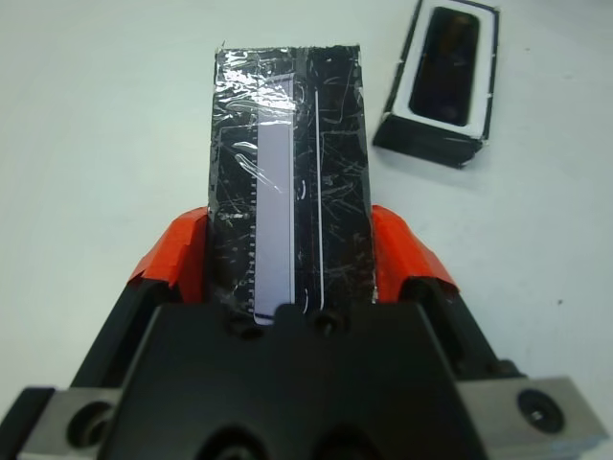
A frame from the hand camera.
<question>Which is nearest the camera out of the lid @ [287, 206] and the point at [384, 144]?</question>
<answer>the lid @ [287, 206]</answer>
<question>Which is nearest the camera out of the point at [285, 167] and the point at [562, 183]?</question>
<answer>the point at [285, 167]</answer>
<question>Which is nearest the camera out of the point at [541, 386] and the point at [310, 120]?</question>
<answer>the point at [541, 386]</answer>
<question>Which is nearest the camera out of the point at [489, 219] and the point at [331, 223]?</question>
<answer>the point at [331, 223]</answer>
